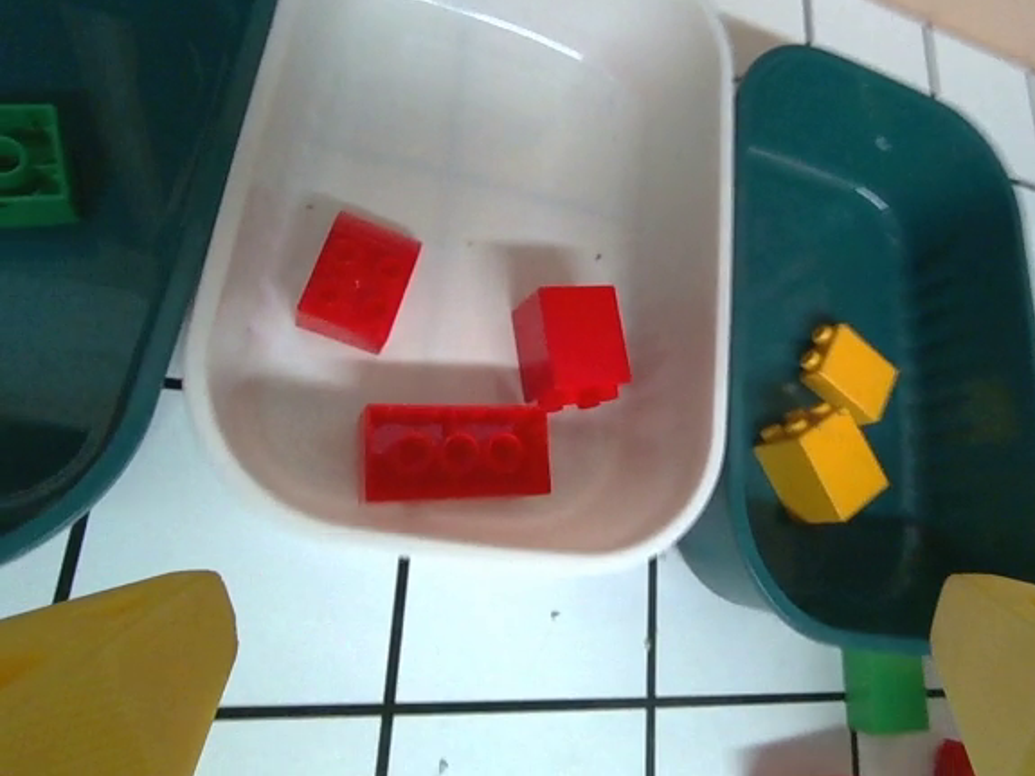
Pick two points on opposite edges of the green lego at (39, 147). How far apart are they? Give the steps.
Physical size ≈ 3.7 cm
Edge pixels: (39, 105), (39, 225)
Apparent size = 225 − 105 = 120 px
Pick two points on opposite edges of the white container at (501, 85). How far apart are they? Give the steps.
Physical size ≈ 16.5 cm
Edge pixels: (219, 216), (729, 253)
Apparent size = √((729 − 219)² + (253 − 216)²) = 511 px
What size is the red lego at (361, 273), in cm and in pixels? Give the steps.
Physical size ≈ 4.3 cm
Edge pixels: (336, 339), (379, 228)
Apparent size = √((379 − 336)² + (339 − 228)²) = 119 px
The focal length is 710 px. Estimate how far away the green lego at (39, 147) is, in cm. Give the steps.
Depth = focal length × physical size / apparent size = 710 × 3.7 / 120 = 21.9 cm
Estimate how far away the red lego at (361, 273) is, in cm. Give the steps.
Depth = focal length × physical size / apparent size = 710 × 4.3 / 119 = 25.7 cm
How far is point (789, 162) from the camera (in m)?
0.366
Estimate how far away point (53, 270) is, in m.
0.226
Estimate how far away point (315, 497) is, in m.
0.242
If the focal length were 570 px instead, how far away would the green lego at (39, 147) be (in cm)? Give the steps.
Depth = focal length × physical size / apparent size = 570 × 3.7 / 120 = 17.6 cm
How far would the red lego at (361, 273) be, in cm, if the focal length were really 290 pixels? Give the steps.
Depth = focal length × physical size / apparent size = 290 × 4.3 / 119 = 10.5 cm
